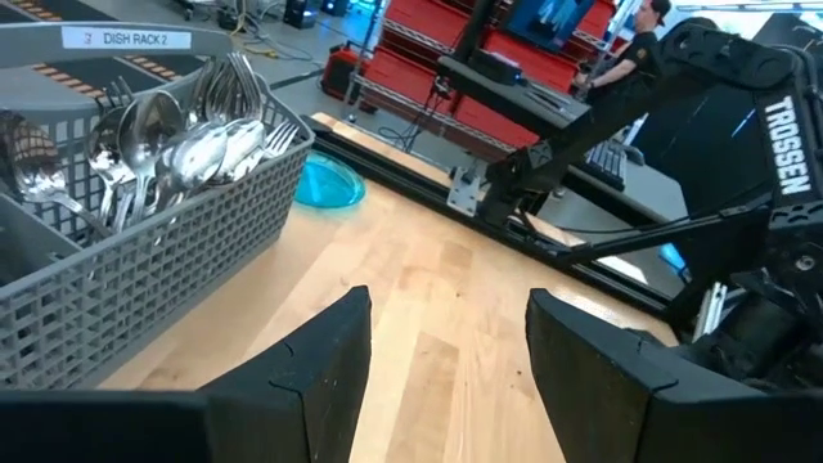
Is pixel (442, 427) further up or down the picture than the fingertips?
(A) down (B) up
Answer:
(A) down
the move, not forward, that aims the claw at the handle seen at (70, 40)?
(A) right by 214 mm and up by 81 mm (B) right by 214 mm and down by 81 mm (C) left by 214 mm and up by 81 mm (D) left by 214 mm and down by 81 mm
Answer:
(C) left by 214 mm and up by 81 mm
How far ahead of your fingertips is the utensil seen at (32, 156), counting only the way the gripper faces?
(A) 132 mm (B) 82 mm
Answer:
(A) 132 mm
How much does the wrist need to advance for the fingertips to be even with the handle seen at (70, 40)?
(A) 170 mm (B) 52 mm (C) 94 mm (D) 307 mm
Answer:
(A) 170 mm
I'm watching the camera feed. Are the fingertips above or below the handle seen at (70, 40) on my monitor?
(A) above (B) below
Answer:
(B) below
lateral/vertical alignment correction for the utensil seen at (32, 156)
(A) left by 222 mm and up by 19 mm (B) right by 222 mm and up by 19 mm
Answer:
(A) left by 222 mm and up by 19 mm
